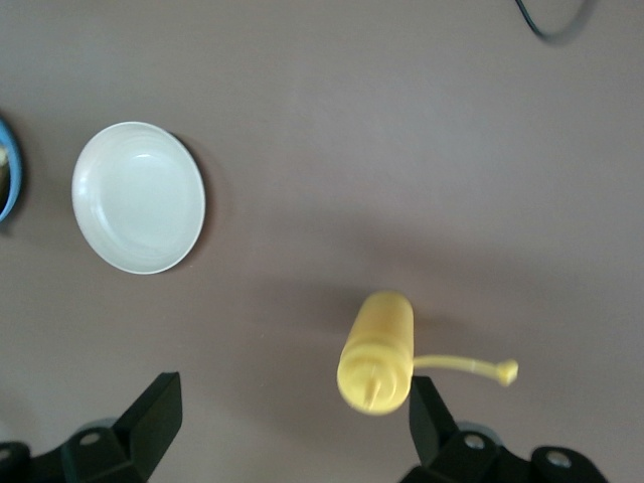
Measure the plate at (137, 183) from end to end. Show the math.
Physical size ~ 19.8 cm
Endpoints: (138, 122), (138, 273)
Size in pixels = 273 - 122 = 151 px
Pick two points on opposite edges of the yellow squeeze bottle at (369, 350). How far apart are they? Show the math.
Physical size ~ 5.9 cm
Endpoints: (345, 346), (413, 358)
Size in pixels = sqrt((413 - 345)**2 + (358 - 346)**2) = 69 px
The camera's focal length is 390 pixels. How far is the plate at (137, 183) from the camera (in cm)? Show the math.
Depth = focal length * physical size / size in pixels = 390 * 19.8 / 151 = 51.1 cm
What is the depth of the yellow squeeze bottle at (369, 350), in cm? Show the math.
Depth = focal length * physical size / size in pixels = 390 * 5.9 / 69 = 33.3 cm
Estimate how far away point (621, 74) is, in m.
0.387
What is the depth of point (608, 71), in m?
0.389
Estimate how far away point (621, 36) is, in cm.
38.2
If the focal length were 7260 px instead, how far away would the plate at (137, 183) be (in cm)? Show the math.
Depth = focal length * physical size / size in pixels = 7260 * 19.8 / 151 = 952.0 cm
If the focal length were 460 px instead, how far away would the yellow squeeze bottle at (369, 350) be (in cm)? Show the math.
Depth = focal length * physical size / size in pixels = 460 * 5.9 / 69 = 39.3 cm
